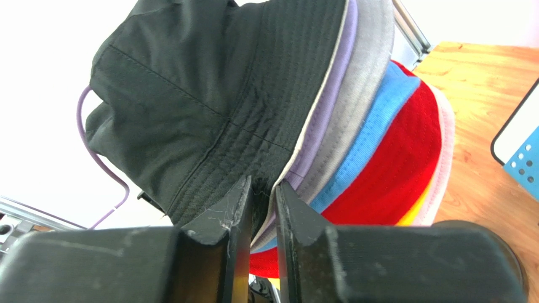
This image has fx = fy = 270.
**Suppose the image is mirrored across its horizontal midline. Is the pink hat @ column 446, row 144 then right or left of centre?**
Right

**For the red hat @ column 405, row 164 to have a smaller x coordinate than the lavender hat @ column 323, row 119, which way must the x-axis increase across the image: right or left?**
Left

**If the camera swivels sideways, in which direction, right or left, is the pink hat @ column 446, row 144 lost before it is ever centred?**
Left

